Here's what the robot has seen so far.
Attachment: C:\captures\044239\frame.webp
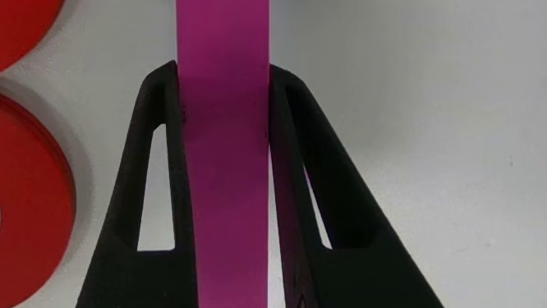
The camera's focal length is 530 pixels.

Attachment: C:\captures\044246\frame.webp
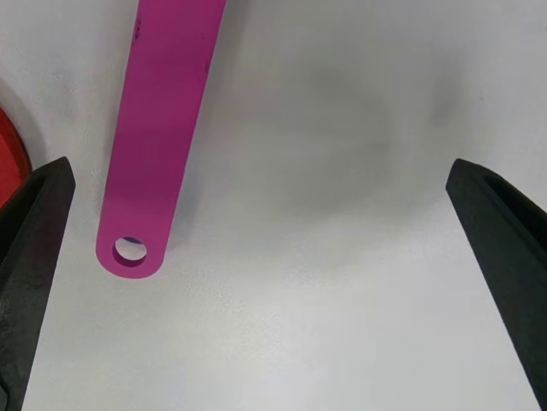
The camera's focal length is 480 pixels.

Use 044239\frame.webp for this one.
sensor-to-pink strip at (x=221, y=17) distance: 0.11 m
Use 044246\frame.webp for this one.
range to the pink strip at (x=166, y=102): 0.12 m
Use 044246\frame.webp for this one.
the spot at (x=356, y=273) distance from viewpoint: 0.16 m
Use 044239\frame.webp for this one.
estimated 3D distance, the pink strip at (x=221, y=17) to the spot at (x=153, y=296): 0.06 m
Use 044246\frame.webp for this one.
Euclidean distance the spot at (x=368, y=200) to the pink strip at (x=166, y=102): 0.07 m
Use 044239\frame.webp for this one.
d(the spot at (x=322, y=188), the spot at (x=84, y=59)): 0.07 m
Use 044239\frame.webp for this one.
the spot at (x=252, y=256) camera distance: 0.13 m
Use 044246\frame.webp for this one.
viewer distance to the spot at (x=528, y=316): 0.09 m
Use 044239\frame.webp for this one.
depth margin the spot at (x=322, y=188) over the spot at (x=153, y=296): 0.03 m
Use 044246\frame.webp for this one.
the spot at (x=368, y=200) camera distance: 0.15 m
